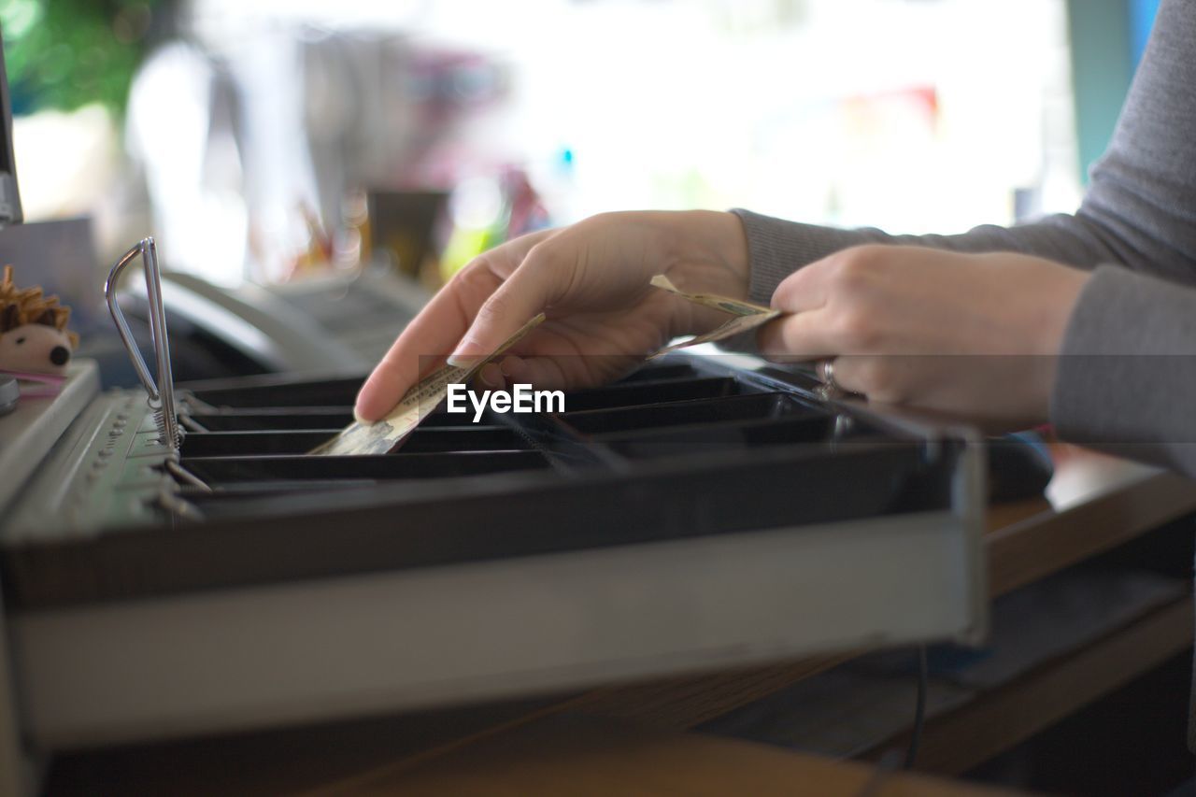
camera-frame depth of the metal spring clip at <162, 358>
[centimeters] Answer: About 58.4 cm.
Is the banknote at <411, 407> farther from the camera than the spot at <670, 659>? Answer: Yes.
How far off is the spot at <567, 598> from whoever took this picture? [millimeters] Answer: Maybe 465 mm.
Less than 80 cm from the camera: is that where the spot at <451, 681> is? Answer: Yes.
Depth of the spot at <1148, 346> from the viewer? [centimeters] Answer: Somewhere near 51.5 cm.
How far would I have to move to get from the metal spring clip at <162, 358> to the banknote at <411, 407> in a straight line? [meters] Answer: Best guess: 0.102 m.
